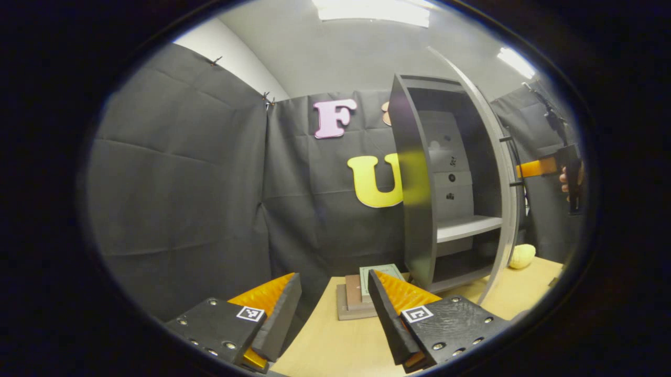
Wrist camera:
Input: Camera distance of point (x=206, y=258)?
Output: 50.2 centimeters
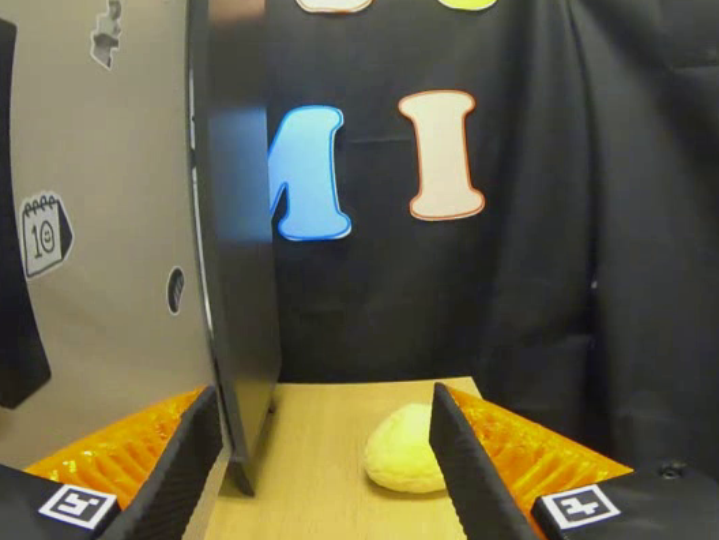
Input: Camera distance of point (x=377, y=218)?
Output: 83.7 centimeters
